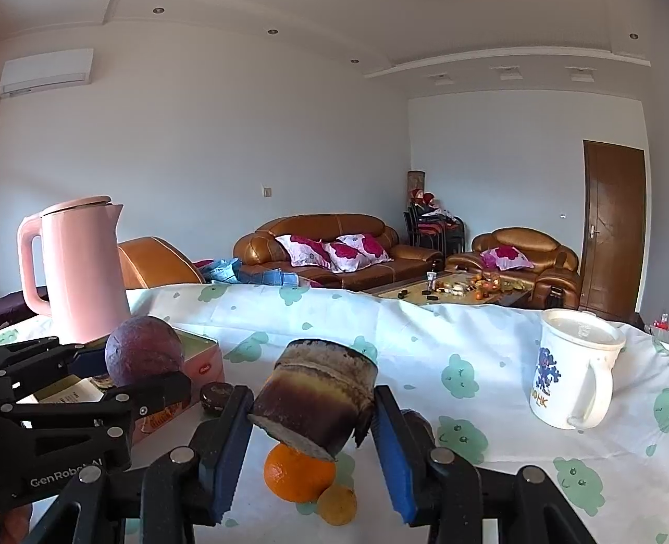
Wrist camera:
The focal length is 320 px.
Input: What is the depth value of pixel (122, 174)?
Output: approx. 204 centimetres
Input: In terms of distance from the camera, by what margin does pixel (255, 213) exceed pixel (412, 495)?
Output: approx. 289 centimetres
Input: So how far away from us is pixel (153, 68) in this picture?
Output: approx. 203 centimetres
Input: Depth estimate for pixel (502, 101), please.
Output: approx. 349 centimetres
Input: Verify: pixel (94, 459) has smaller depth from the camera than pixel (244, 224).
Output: yep
